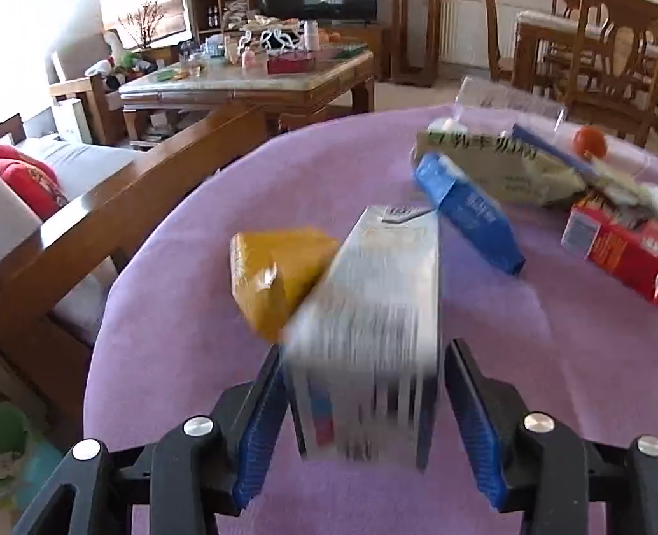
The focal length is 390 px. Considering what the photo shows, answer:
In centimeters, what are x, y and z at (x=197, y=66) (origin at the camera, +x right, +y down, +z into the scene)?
(-77.2, -112.1, 193.4)

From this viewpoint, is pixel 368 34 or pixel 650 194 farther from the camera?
pixel 368 34

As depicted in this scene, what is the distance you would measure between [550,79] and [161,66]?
275.0 centimetres

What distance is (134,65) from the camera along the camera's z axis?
8.290 ft

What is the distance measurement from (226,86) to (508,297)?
1829 mm

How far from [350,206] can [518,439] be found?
206 millimetres

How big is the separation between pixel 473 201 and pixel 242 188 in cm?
16.6

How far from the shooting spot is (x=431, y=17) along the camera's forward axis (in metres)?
2.551

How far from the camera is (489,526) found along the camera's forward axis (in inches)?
4.50

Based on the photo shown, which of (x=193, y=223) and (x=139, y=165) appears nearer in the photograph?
(x=193, y=223)

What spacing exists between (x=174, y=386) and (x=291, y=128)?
5.462 feet

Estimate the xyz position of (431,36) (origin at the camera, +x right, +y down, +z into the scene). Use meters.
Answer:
(0.784, -1.845, 2.670)

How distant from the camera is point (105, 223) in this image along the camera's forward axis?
2.221ft

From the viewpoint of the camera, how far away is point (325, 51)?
6.036 feet

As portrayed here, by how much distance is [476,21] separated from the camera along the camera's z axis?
2.639m

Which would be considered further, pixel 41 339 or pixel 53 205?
pixel 53 205

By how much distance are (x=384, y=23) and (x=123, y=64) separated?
85.87 inches

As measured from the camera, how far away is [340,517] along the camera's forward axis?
12.5 cm

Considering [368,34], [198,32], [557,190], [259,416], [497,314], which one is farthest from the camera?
[198,32]

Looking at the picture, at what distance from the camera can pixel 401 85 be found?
2924mm

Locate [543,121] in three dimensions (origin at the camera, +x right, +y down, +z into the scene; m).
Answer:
(0.196, -0.135, 0.306)

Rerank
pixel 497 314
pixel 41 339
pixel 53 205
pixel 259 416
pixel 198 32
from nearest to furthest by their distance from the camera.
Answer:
pixel 259 416
pixel 497 314
pixel 41 339
pixel 53 205
pixel 198 32

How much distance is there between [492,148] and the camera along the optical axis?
223 millimetres
